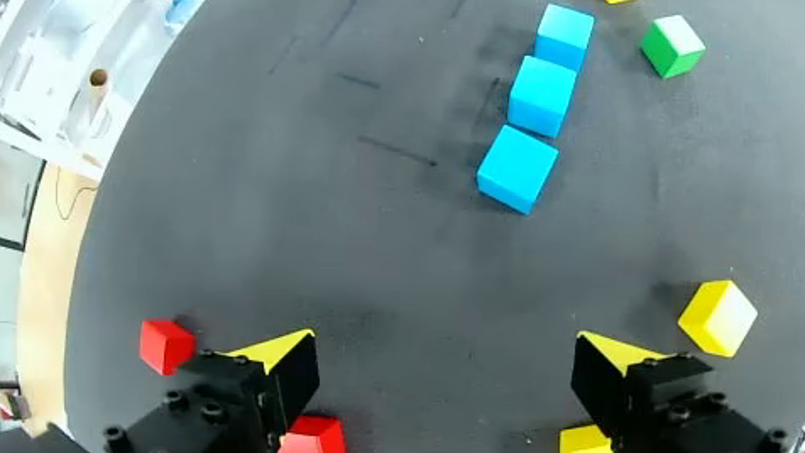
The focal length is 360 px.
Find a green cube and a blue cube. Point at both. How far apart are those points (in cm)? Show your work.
Green cube: at (673, 48), depth ≈ 17.2 cm
Blue cube: at (513, 174), depth ≈ 16.5 cm
Difference across the image ≈ 13.9 cm
Depth difference = 17.2 - 16.5 = 0.7 cm
Total distance = √(difference across the image² + depth difference²) = √(13.9² + 0.7²) = 13.9 cm
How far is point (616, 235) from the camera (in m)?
0.180
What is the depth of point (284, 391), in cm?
7.9
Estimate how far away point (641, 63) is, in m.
0.203
